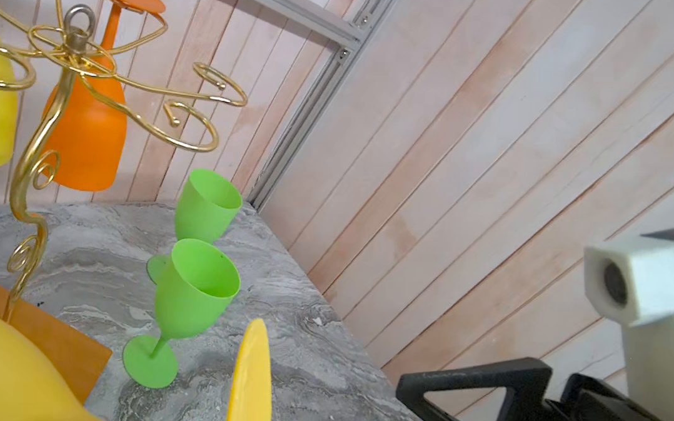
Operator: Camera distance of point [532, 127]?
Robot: approx. 76.2 centimetres
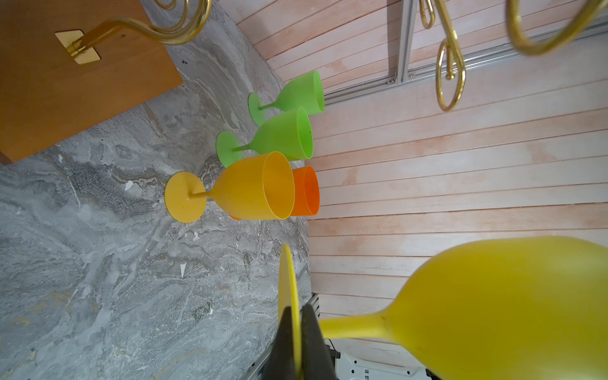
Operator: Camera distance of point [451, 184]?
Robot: approx. 70.0 centimetres
